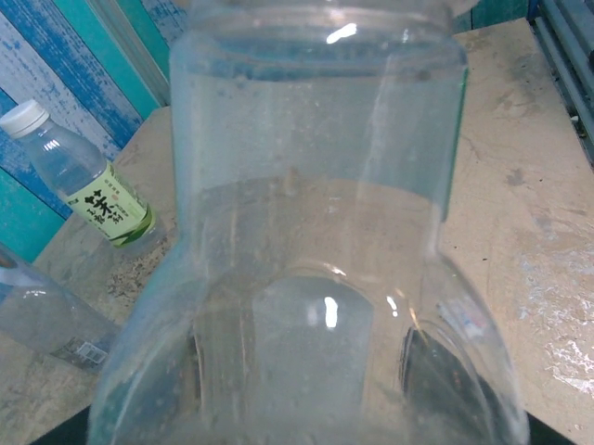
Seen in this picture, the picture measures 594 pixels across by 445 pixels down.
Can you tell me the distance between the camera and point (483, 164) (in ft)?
1.187

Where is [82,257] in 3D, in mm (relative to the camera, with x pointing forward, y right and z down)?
(506, -305, 48)

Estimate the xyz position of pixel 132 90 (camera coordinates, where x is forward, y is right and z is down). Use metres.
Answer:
(0.763, -0.353, -0.281)

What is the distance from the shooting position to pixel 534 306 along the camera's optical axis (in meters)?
0.258

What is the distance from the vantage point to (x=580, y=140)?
1.116 feet

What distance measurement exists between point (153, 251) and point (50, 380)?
171 mm

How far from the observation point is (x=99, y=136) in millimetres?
688

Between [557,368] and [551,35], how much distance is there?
18.26 inches

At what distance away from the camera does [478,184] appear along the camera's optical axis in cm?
34.8

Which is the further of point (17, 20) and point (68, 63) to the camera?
point (68, 63)

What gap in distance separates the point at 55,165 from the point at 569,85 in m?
0.555

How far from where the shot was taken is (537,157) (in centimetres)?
34.4

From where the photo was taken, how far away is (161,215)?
504mm

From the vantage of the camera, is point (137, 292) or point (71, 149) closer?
point (71, 149)

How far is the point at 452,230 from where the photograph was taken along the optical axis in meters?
0.324

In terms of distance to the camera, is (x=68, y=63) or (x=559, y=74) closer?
(x=559, y=74)

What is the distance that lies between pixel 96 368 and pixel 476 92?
0.524 metres
